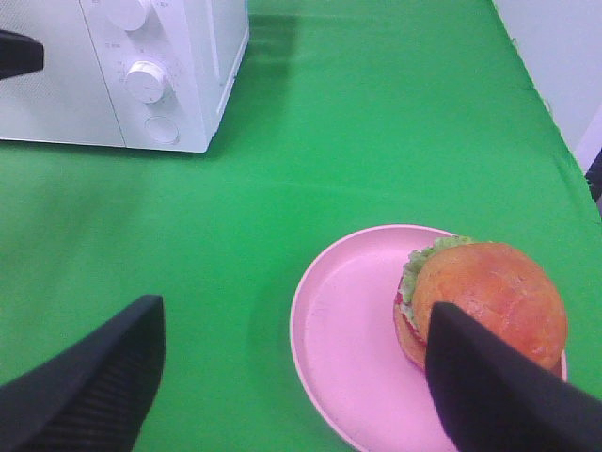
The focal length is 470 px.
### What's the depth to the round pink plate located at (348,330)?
about 38.6 cm

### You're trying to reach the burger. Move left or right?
right

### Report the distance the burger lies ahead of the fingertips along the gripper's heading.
about 14.6 cm

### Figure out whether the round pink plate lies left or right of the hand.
right

